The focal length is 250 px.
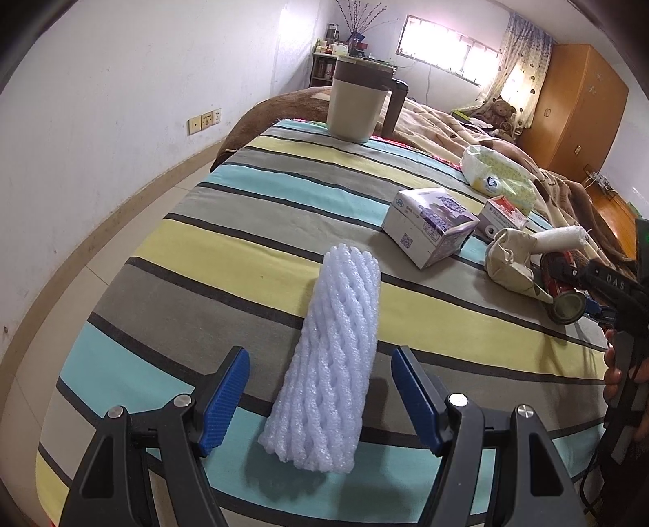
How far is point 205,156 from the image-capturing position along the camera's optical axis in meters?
1.173

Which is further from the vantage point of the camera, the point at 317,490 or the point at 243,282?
the point at 243,282

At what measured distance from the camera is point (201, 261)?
0.494 ft

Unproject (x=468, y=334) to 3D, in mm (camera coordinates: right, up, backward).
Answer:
(100, -47, -148)

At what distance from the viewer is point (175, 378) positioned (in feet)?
0.323

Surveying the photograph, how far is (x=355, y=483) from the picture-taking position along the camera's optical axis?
0.079m

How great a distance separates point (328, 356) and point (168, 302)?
100 mm

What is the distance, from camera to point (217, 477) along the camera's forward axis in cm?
7.1

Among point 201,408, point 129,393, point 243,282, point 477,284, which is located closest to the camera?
point 201,408

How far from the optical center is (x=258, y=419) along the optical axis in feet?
0.313

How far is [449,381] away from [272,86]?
75.88 inches

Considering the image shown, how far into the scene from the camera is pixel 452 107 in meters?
1.945

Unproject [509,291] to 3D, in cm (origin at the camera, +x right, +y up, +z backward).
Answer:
(17.4, -2.2, -18.8)

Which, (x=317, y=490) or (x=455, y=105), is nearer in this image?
(x=317, y=490)

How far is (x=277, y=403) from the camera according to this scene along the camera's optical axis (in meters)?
0.084

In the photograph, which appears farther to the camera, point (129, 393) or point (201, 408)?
point (129, 393)

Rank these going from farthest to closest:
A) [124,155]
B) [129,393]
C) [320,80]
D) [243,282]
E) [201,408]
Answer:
[320,80] → [124,155] → [243,282] → [129,393] → [201,408]

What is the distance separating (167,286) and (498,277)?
25.6 cm

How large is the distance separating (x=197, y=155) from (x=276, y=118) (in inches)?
33.50

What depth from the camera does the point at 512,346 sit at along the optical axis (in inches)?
5.77

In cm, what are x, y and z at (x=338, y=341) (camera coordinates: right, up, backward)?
(0.6, -3.1, -9.7)

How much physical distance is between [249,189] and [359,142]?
0.699ft

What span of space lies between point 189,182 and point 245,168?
1062mm
